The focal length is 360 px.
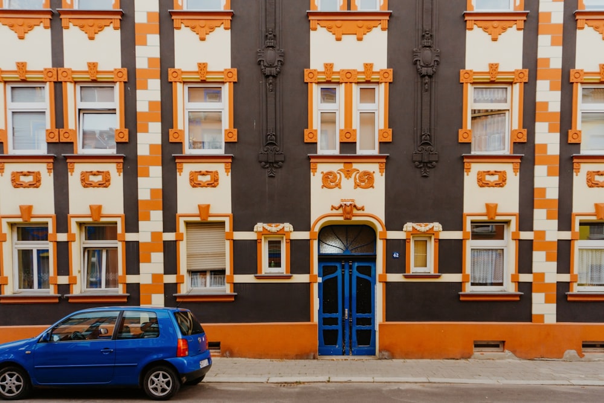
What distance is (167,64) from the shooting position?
27.6 feet

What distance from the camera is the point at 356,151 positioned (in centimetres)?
855

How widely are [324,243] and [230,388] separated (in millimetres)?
3788

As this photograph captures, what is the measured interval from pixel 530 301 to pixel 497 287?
0.74m

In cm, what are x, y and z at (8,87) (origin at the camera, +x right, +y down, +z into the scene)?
(-687, -266, 843)

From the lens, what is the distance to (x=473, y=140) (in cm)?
869

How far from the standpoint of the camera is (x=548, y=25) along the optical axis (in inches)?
327

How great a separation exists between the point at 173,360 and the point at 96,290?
386 cm

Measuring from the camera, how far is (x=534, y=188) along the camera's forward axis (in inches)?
332

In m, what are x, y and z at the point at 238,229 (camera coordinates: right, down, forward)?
(-1.49, 0.67, 8.51)

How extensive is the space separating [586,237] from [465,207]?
3.07 m

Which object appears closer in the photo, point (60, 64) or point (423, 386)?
point (423, 386)

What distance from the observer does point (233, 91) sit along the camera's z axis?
27.8ft

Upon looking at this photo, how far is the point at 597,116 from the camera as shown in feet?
28.2

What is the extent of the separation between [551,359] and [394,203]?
5.09 m

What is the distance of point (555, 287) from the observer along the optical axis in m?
8.45

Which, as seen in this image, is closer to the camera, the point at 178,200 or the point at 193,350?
the point at 193,350

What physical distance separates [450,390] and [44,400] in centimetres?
716

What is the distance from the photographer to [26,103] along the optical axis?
8477mm

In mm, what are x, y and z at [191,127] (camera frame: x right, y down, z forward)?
(-2650, -1786, 8664)
